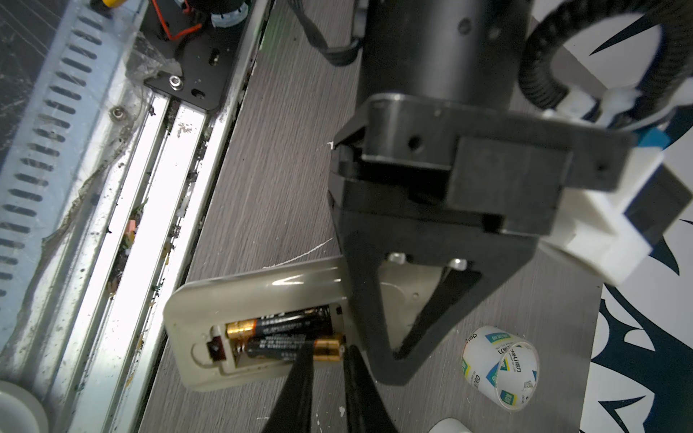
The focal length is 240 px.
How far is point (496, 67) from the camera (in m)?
0.074
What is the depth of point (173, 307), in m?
0.103
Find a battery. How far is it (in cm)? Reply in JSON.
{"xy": [309, 322], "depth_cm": 10.6}
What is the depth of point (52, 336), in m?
0.184
